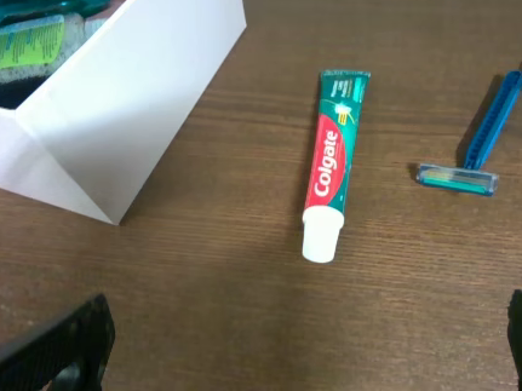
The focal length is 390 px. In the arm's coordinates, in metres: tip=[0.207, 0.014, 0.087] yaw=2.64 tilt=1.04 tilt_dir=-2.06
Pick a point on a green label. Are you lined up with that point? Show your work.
Green label: at (26, 45)
Spot straight below the gripper: (305, 375)
Error right in the image ≈ -0.168 m
Error up in the image ≈ 0.171 m
Image right, in the arm's axes = (cos(yaw), sin(yaw)) = (cos(2.64), sin(2.64)) = (-0.877, 0.481)
Image up, in the arm's axes = (-sin(yaw), cos(yaw)) = (-0.481, -0.877)
Move = error right × image right + error up × image up = -0.168 × (-0.877, 0.481) + 0.171 × (-0.481, -0.877) = (0.065, -0.231) m
New position = tip + move = (0.207, 0.014) + (0.065, -0.231) = (0.272, -0.217) m
Distance to move = √(0.065² + (-0.231)²) = 0.240 m
Lined up (within 0.02 m)? 0.240 ≥ 0.02, so no
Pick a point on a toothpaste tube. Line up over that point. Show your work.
Toothpaste tube: at (343, 82)
Spot straight below the gripper: (305, 375)
Error right in the image ≈ 0.026 m
Error up in the image ≈ 0.171 m
Image right, in the arm's axes = (cos(yaw), sin(yaw)) = (cos(2.64), sin(2.64)) = (-0.877, 0.481)
Image up, in the arm's axes = (-sin(yaw), cos(yaw)) = (-0.481, -0.877)
Move = error right × image right + error up × image up = 0.026 × (-0.877, 0.481) + 0.171 × (-0.481, -0.877) = (-0.105, -0.137) m
New position = tip + move = (0.207, 0.014) + (-0.105, -0.137) = (0.102, -0.123) m
Distance to move = √((-0.105)² + (-0.137)²) = 0.173 m
Lined up already (within 0.02 m)? 0.173 ≥ 0.02, so no
